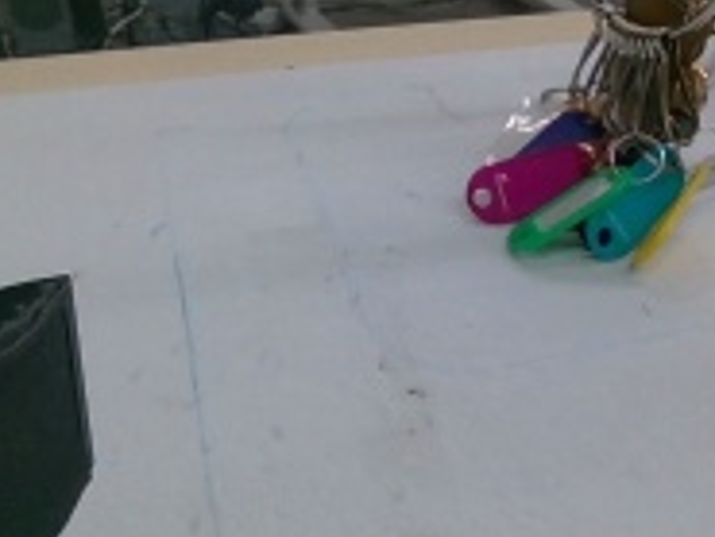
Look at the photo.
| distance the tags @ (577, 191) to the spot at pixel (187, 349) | 141 mm |
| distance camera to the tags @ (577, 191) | 287 mm |
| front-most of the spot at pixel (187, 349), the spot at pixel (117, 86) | The spot at pixel (187, 349) |
